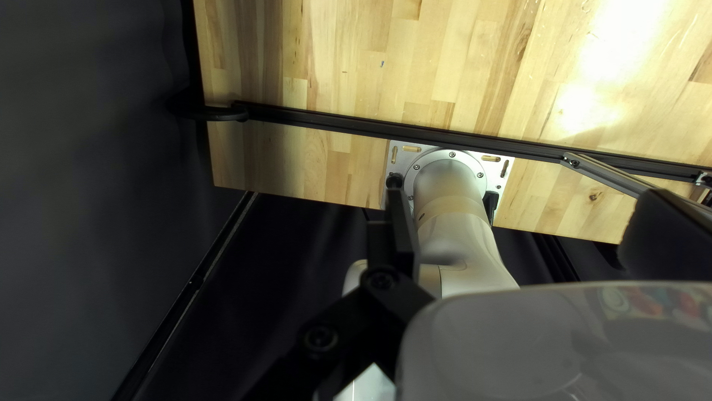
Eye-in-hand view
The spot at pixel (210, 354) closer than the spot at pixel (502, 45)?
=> no
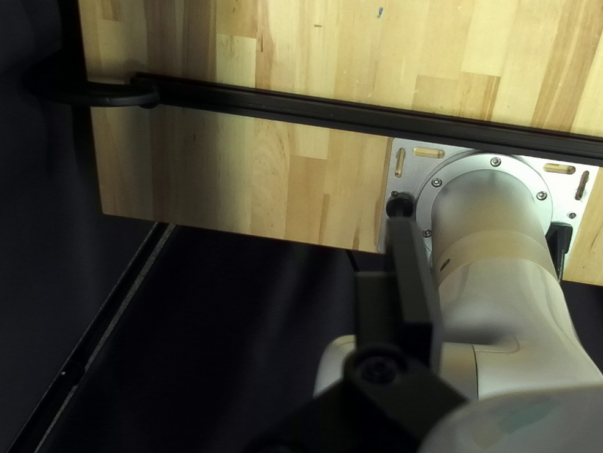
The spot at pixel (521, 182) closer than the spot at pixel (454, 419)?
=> no
